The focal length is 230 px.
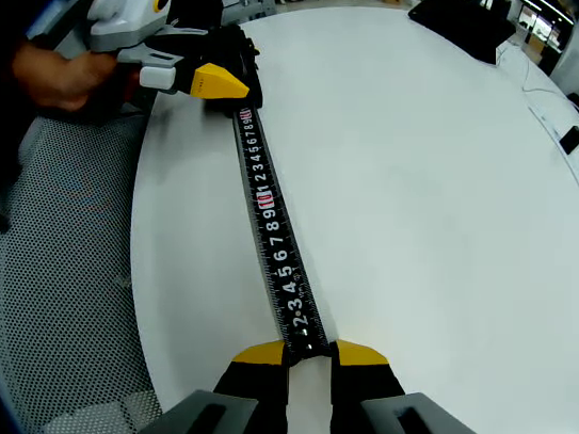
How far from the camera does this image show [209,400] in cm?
4.9

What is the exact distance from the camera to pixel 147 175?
0.651 feet

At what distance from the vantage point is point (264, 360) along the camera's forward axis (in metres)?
0.08

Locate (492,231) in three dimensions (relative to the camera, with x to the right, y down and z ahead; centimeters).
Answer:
(16.1, 0.9, 12.6)

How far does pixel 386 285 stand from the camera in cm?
12.8

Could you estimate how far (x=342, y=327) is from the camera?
0.400 ft

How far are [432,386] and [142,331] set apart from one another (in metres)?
0.22

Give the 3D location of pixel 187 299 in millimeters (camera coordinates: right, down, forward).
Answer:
(-75, 57, 143)

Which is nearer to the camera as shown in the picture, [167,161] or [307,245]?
[307,245]

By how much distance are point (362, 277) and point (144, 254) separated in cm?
17.3

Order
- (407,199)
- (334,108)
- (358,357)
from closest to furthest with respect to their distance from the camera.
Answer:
(358,357) < (407,199) < (334,108)

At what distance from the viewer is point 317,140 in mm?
179

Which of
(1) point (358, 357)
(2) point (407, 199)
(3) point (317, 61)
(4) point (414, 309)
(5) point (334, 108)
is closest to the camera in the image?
(1) point (358, 357)

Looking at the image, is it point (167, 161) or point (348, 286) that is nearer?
point (348, 286)

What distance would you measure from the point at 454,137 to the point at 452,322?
0.17 m

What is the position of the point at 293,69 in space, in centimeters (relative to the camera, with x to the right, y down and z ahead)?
(0.1, -17.7, 23.0)

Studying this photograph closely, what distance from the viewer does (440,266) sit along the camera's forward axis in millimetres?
126

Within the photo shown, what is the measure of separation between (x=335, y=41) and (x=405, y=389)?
1.340 ft

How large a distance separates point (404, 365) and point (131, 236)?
241 millimetres

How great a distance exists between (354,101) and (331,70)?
6.6cm

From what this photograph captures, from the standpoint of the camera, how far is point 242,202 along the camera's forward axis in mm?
166

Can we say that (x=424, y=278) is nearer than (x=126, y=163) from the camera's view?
Yes

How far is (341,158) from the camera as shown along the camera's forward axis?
16.9 cm
